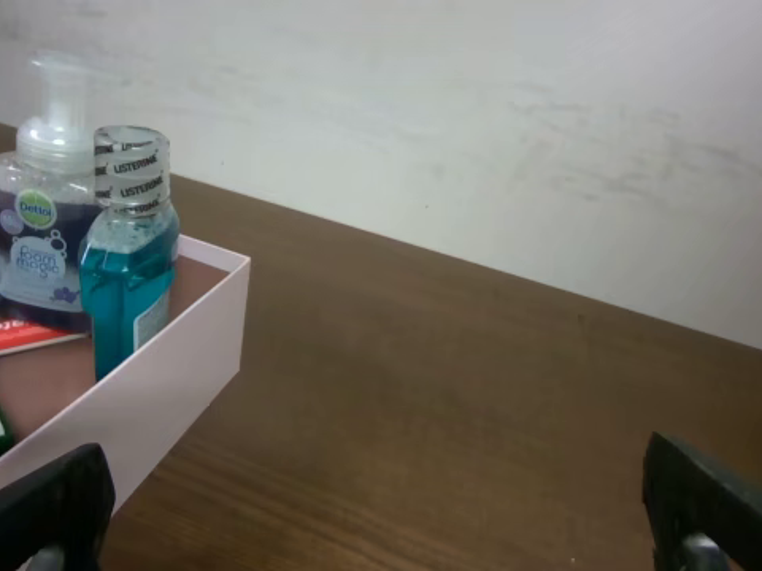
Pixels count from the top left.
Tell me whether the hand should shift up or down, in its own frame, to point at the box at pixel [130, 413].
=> down
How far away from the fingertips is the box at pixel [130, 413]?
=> around 7.1 in
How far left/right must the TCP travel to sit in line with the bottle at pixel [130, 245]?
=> left 4.0 in
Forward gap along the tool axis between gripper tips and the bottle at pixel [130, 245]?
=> around 5.7 in
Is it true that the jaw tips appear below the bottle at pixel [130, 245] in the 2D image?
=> yes
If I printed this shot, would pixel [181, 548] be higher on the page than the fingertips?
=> no
